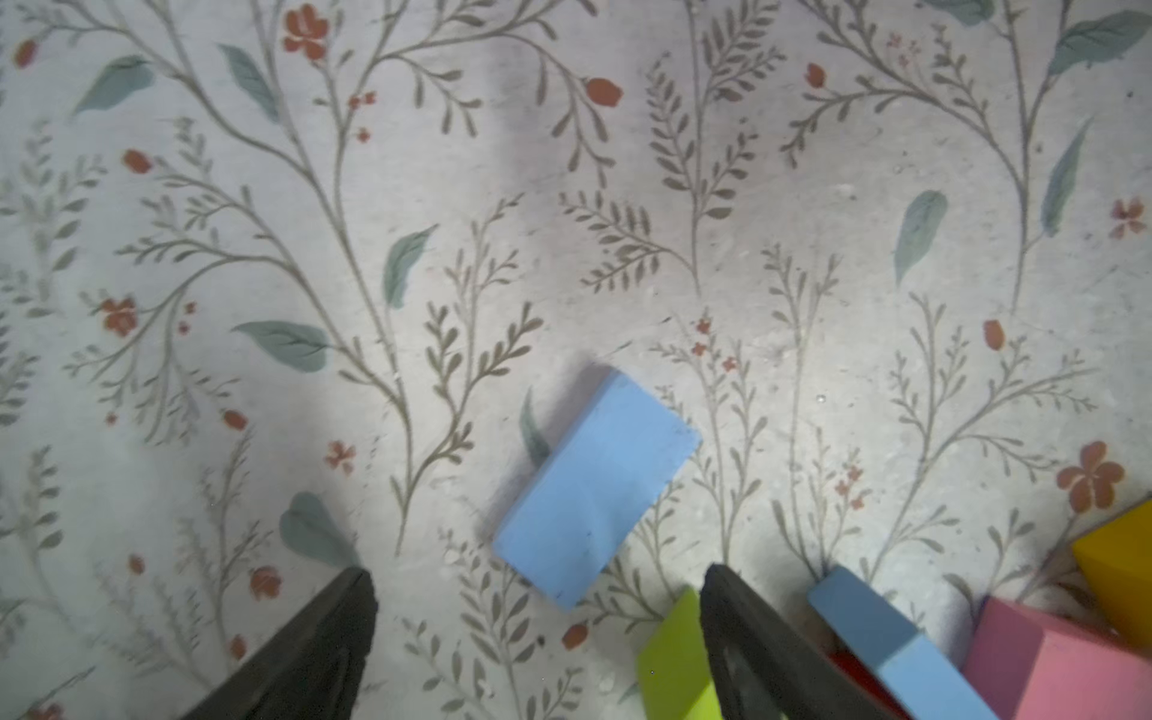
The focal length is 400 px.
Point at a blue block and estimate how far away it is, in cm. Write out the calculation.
Position in the image: (626, 446)
Edges: (548, 457), (635, 523)
Apparent size = √((635 - 548)² + (523 - 457)²) = 109 px
Physical size ≈ 2.8 cm
Depth = focal length × physical size / apparent size = 400 × 2.8 / 109 = 10.3 cm
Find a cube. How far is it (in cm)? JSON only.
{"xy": [674, 676], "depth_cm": 10.5}
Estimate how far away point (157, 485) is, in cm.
12.7
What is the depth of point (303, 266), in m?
0.118
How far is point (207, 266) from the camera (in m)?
0.120
